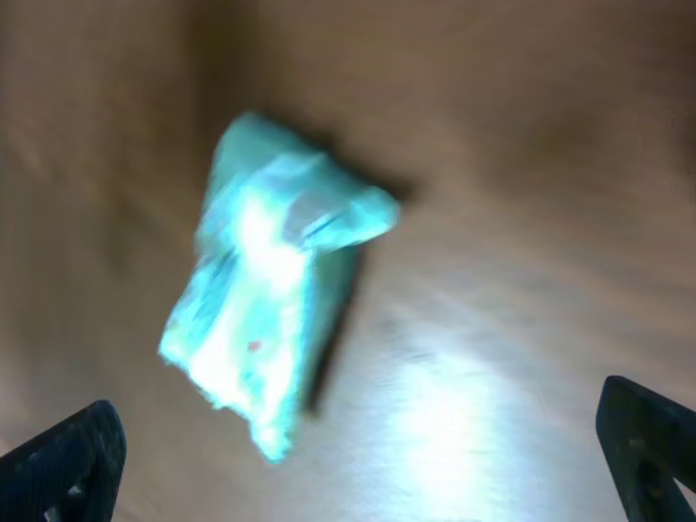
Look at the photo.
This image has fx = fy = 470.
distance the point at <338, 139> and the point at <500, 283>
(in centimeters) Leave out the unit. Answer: 8.6
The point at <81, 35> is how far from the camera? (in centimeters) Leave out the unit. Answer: 26.9
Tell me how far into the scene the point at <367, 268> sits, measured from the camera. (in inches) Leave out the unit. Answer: 7.6
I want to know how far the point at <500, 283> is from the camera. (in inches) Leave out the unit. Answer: 6.6
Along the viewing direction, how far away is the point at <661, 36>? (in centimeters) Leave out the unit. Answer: 13.7
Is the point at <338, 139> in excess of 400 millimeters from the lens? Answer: no
